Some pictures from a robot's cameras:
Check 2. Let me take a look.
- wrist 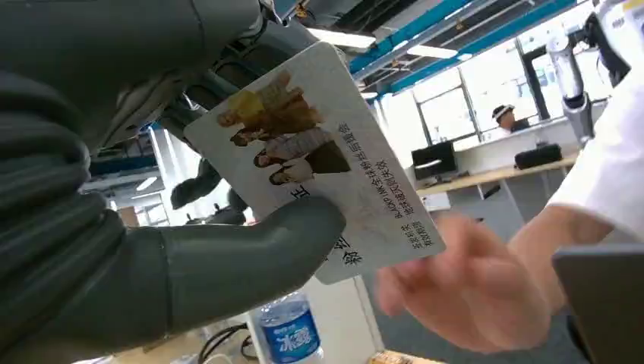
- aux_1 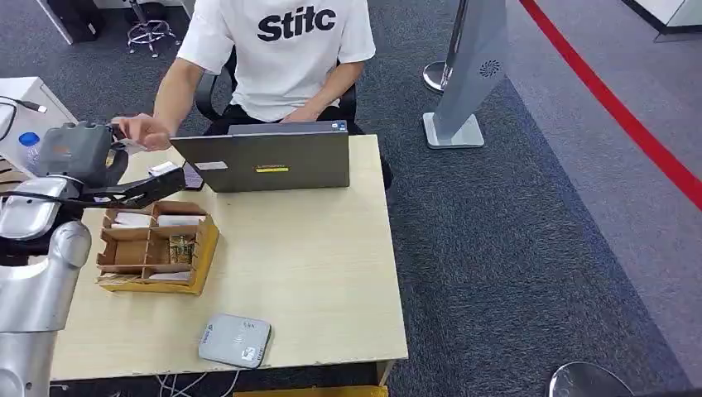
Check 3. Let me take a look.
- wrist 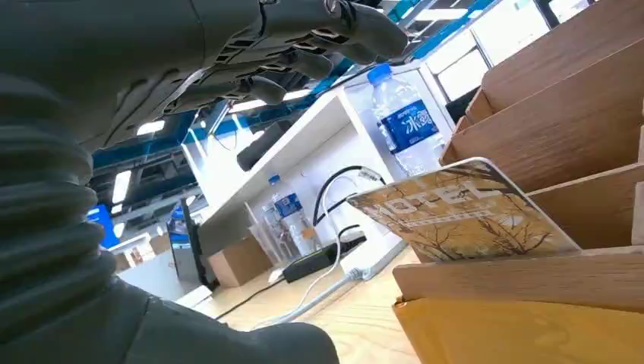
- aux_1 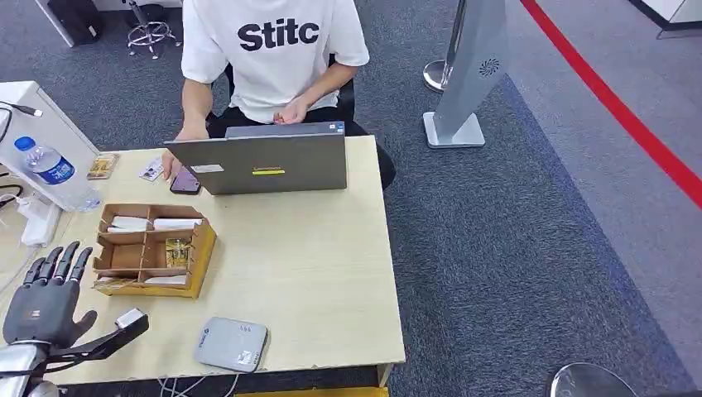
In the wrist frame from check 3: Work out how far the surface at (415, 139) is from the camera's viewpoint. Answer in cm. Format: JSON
{"estimate_cm": 38.8}
